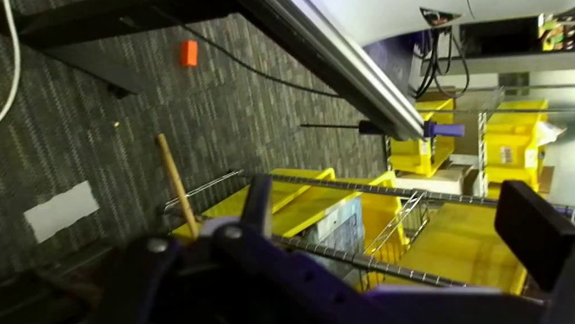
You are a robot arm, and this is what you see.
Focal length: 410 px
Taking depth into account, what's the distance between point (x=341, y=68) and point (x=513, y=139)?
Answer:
The distance from point (x=341, y=68) to point (x=513, y=139) is 197 centimeters.
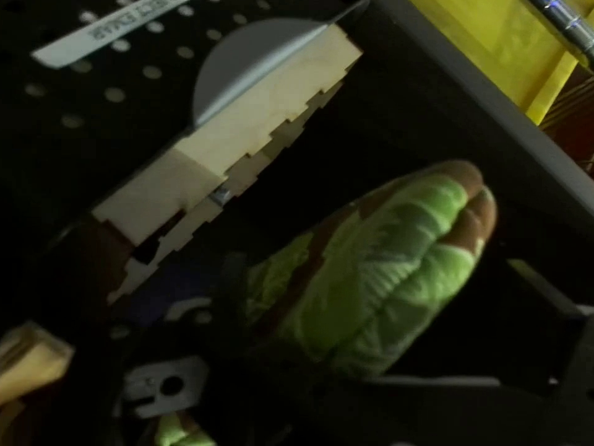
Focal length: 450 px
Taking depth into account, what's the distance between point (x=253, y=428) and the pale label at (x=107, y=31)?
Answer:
The distance from point (x=253, y=428) to the pale label at (x=107, y=31) is 18 centimeters.
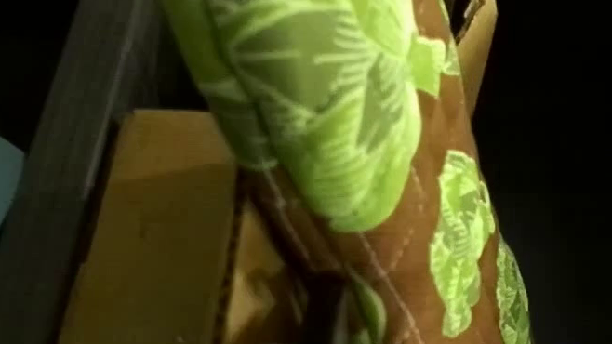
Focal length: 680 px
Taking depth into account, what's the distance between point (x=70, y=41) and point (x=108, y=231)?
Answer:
The distance from point (x=70, y=41) to point (x=108, y=231) is 11 centimeters.
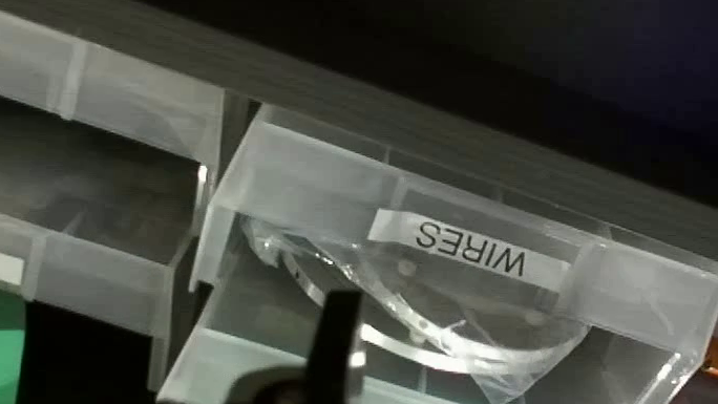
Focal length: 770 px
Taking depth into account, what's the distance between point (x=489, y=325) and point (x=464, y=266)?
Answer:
The distance from point (x=489, y=325) to point (x=464, y=266) is 4 centimeters.
